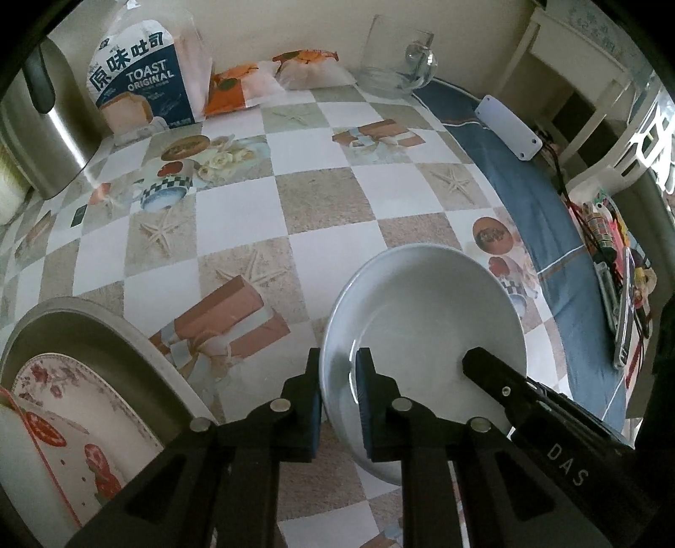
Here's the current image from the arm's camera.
Need to know the nearer one: the point at <362, 388> or the point at <372, 344>.
the point at <362, 388>
Determine the additional camera distance of the point at <296, 208> over the point at <192, 346>. Give it in cm.
4.4 cm
Along the viewing direction, how far away is the point at <312, 330> in cm?
15.7 cm
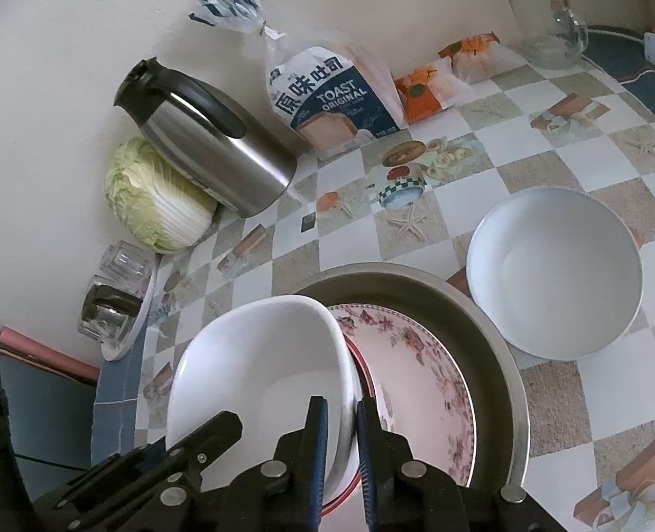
Need to know the nearer one: the point at <74, 356> or the point at <438, 77>.
the point at <438, 77>
Determine the additional camera distance of the point at <166, 414> over the point at <329, 370>. Give it in cm.
21.3 cm
Along the viewing direction, how far away is the point at <476, 347> in cm?
16.0 cm
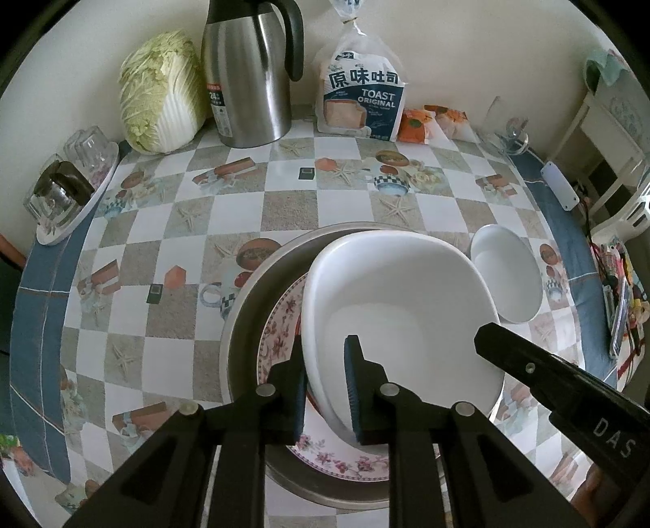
Need to know the nearer one: the point at <200, 255> or the point at <228, 352>.
the point at <228, 352>
Determine the additional camera distance of the point at <151, 280> over the point at <521, 313>. Give it in cm.
3.8 cm
Along the viewing direction, how far away is the point at <226, 290> in cm?
24.8 cm
